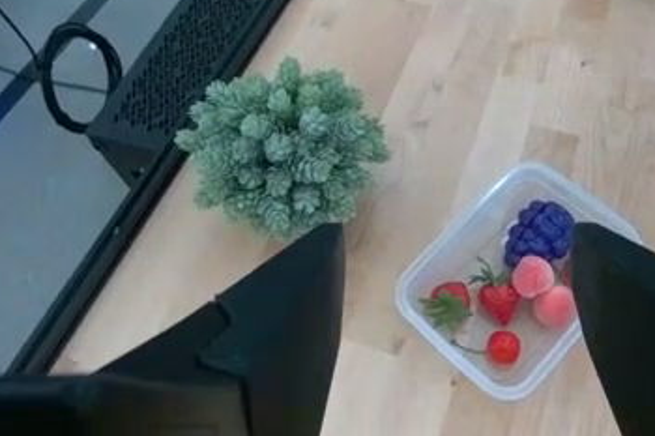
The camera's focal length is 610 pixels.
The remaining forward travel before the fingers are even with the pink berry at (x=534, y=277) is 31 centimeters.
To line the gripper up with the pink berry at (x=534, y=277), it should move 9 centimeters to the right and 20 centimeters down.
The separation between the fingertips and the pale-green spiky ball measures 33 centimeters.
